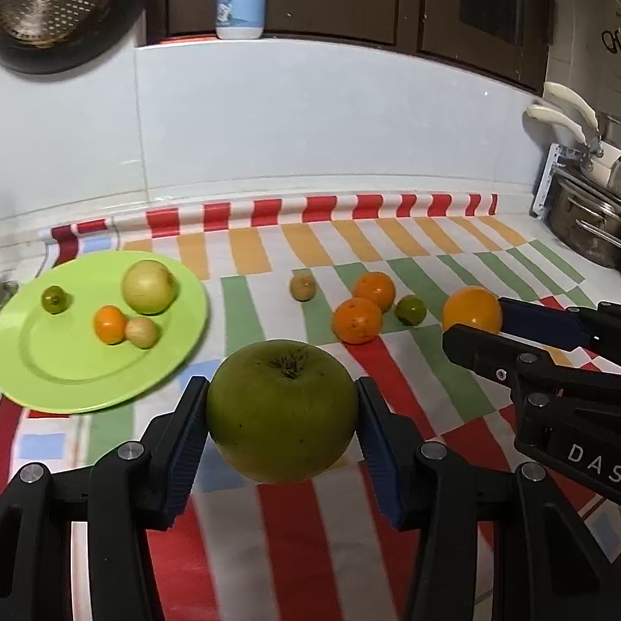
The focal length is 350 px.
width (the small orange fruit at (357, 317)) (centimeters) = 4.2
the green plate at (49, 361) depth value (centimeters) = 25.1
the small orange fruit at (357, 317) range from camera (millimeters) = 279
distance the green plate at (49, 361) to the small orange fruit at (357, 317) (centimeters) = 26.6
